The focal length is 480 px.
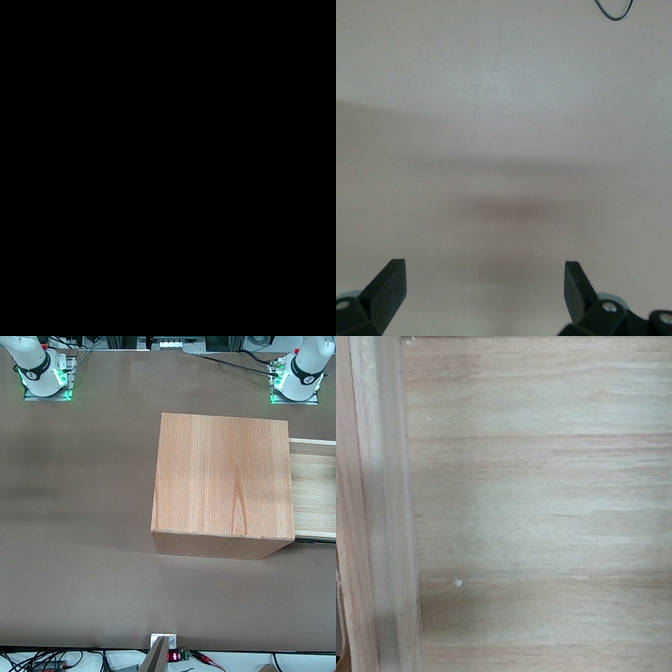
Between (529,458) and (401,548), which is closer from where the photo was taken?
(401,548)

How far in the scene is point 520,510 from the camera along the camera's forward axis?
339 mm

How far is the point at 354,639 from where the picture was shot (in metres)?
0.258

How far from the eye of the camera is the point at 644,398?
320mm

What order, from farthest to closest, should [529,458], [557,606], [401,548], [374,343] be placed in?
[557,606], [529,458], [401,548], [374,343]

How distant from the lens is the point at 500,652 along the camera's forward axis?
1.192 feet

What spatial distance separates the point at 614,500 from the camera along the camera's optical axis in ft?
1.100

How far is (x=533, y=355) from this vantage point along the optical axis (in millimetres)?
315

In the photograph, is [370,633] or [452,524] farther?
[452,524]

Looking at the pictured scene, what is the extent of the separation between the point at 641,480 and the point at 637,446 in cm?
2.3

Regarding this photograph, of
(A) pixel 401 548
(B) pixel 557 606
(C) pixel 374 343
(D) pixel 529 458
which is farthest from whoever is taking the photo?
(B) pixel 557 606

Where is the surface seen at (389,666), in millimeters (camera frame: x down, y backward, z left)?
(100, -290, 70)

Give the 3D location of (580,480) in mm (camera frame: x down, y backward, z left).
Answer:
(-16, -333, -53)

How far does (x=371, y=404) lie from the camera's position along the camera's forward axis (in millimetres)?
260

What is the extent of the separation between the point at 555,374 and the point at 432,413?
8.5 cm

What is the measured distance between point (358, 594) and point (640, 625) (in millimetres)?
210

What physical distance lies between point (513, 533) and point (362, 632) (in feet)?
0.415

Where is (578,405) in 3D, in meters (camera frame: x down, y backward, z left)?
(-0.065, -0.321, -0.050)

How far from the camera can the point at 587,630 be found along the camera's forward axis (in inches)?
14.06

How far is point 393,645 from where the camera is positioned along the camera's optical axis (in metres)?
0.290

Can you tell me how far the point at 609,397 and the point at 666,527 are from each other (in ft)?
0.330

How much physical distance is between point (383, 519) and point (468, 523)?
3.12 inches
